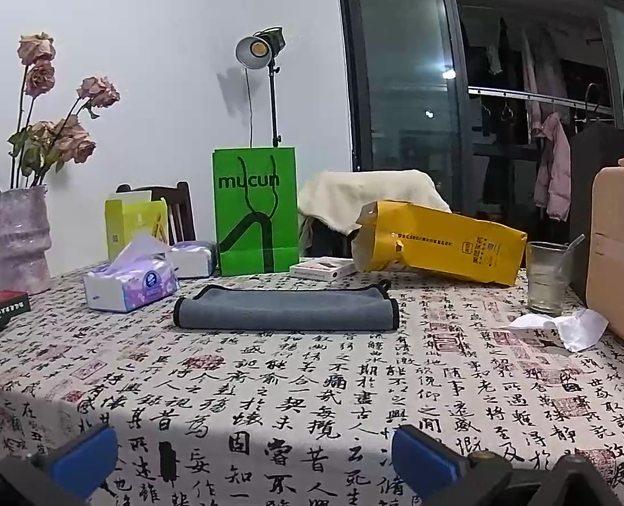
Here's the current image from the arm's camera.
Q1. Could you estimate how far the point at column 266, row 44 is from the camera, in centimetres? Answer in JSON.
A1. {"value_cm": 192.5}

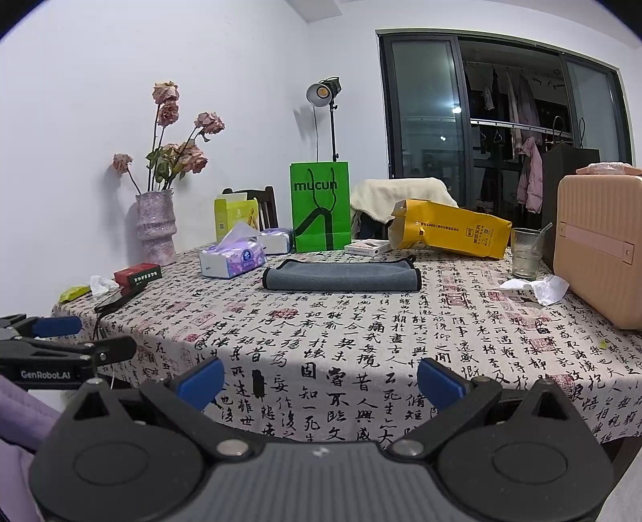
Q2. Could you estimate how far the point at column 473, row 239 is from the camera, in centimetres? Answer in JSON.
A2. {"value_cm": 70.1}

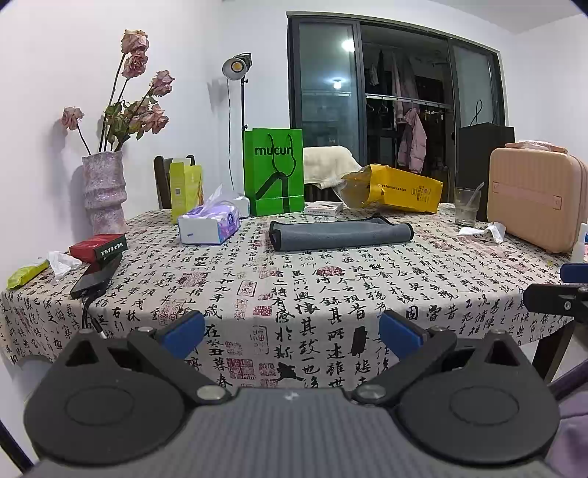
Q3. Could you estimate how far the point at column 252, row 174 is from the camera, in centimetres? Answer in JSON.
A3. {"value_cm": 80.2}

